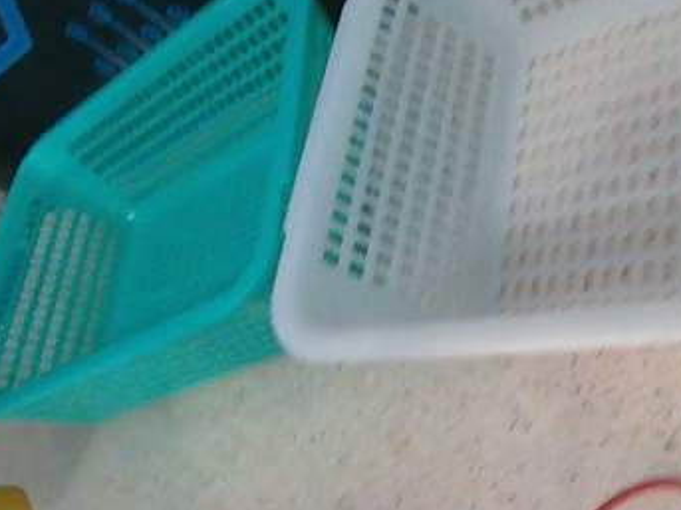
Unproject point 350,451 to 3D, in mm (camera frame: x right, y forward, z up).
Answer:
(6, 419, -105)

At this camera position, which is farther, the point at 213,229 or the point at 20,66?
the point at 20,66

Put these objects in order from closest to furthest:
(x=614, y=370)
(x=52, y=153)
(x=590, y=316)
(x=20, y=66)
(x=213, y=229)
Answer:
(x=590, y=316) → (x=614, y=370) → (x=213, y=229) → (x=52, y=153) → (x=20, y=66)

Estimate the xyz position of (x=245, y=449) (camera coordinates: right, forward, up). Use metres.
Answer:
(-0.057, 0.480, -0.118)

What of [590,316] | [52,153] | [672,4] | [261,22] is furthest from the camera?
[52,153]

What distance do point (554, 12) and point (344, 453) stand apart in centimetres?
26.9

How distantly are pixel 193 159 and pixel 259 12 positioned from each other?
161mm

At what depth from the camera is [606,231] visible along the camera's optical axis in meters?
0.35

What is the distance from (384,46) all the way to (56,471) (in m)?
0.44

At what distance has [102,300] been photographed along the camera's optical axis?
66.4 cm

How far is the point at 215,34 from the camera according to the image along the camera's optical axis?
54.8cm

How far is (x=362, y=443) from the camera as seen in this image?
41.4cm

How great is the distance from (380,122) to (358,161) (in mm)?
27

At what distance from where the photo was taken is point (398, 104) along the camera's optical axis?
395 mm

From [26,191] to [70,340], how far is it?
133 mm

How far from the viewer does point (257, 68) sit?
22.23 inches

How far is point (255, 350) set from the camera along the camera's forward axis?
1.523 feet

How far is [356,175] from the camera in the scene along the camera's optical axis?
370mm

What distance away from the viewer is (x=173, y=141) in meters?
0.64

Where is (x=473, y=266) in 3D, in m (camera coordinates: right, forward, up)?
(0.068, 0.392, -0.006)

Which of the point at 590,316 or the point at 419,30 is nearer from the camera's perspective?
the point at 590,316

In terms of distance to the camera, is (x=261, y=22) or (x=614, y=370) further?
(x=261, y=22)
